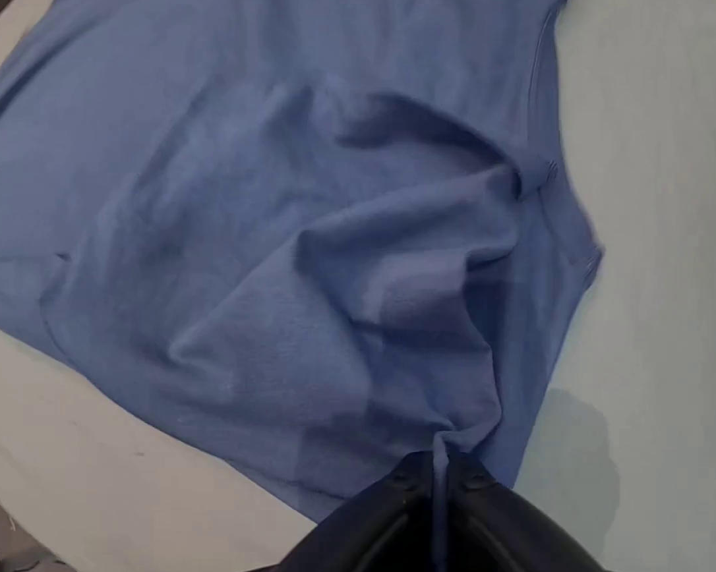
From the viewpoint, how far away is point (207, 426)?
0.144 m

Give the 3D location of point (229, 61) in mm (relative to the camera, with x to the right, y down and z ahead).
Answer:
(-92, -145, 214)

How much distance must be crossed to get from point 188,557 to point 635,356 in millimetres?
215

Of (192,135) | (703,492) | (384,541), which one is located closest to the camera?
(384,541)

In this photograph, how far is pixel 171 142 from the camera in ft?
0.648

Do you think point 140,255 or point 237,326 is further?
point 140,255

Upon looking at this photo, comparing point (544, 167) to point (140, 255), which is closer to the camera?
point (544, 167)

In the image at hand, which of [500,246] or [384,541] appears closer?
[384,541]

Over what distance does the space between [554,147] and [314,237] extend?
4.75 inches

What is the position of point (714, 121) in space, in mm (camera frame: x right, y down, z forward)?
(222, -114, 149)

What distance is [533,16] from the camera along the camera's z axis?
182 millimetres

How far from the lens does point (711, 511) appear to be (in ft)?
0.305

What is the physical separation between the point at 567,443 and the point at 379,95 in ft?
0.585

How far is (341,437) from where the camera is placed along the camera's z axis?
131 millimetres

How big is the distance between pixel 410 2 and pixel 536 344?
0.225m

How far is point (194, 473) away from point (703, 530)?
0.230 meters

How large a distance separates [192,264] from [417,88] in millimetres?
140

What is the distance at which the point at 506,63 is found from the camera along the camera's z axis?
0.174 meters

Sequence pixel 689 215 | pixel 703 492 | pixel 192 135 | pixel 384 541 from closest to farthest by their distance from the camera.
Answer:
1. pixel 384 541
2. pixel 703 492
3. pixel 689 215
4. pixel 192 135

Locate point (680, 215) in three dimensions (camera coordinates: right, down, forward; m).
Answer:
(0.157, -0.038, 0.136)

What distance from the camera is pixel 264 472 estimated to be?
0.135 metres

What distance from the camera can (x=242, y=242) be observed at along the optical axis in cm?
16.9

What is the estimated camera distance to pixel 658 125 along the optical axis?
153 millimetres
